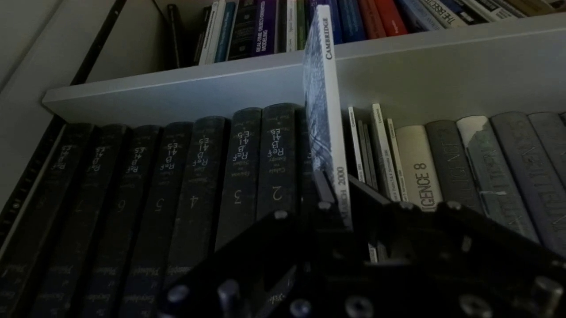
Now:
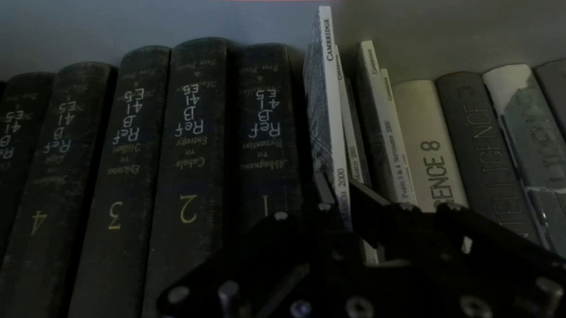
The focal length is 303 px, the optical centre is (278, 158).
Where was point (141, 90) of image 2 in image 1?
[247, 132]
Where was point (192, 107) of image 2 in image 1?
[276, 141]
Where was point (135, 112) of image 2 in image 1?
[244, 144]
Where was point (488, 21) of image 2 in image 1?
[448, 92]
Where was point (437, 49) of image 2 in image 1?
[421, 107]
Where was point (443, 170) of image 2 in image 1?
[427, 181]
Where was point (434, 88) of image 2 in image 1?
[424, 130]
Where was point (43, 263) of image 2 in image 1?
[199, 221]
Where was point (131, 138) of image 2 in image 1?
[243, 158]
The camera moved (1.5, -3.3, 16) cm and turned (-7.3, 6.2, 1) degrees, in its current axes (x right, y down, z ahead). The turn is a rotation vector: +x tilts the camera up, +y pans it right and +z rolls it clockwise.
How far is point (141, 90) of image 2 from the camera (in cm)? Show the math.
Same point in image 1: (247, 132)
Lens distortion: small
Without the rotation = (247, 132) rotated by (7.3, -6.2, -1) degrees = (212, 92)
Parallax in x = 212 − 141 = 71 px
Pixels from centre = 212 − 278 = -66 px
Depth = (focal length × move right − pixels from centre × move ahead) / parallax = (303 × 1.5 − (-66) × 16) / 71 = (454.5 − (-1056)) / 71 = 1510.5 / 71 = 21.3 cm
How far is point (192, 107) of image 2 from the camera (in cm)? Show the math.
Same point in image 1: (276, 141)
Lens distortion: small
Without the rotation = (276, 141) rotated by (7.3, -6.2, -1) degrees = (242, 102)
Parallax in x = 242 − 192 = 50 px
Pixels from centre = 242 − 278 = -36 px
Depth = (focal length × move right − pixels from centre × move ahead) / parallax = (303 × 1.5 − (-36) × 16) / 50 = (454.5 − (-576)) / 50 = 1030.5 / 50 = 20.6 cm
